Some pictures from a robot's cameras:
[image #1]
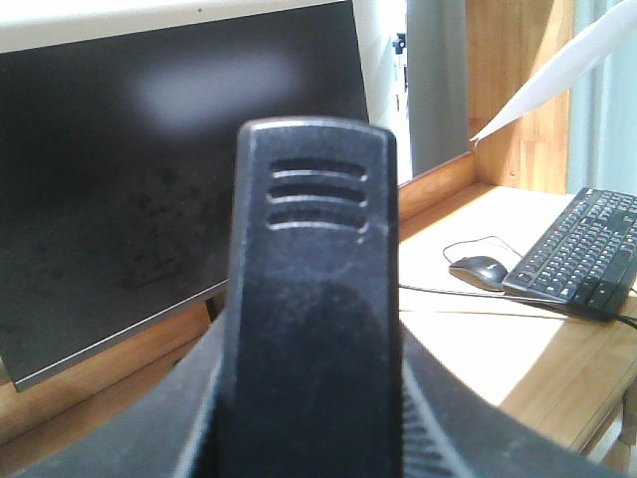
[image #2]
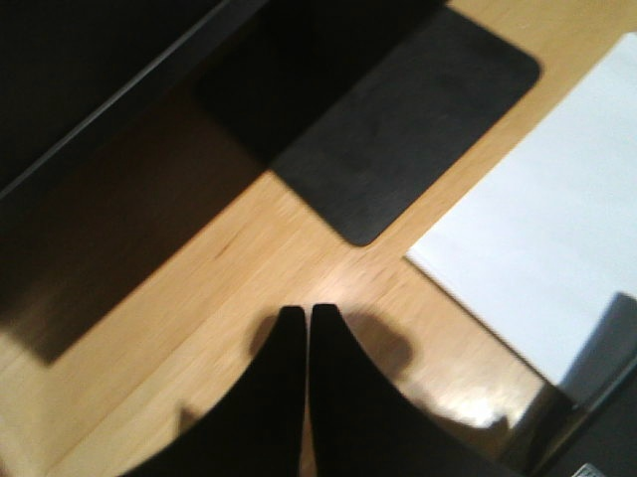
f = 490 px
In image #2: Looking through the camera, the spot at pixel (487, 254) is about 27.7 cm away.
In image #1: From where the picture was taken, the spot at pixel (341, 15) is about 67.3 cm away.
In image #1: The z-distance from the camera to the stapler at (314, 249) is 8.6 cm.
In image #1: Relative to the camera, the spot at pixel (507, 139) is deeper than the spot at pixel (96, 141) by 57.7 cm.
